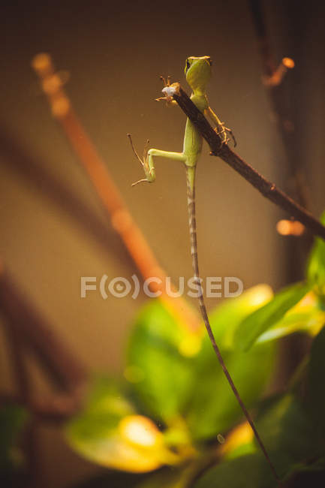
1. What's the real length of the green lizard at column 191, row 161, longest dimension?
27.0cm
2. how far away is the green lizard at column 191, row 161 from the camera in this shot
30.0cm
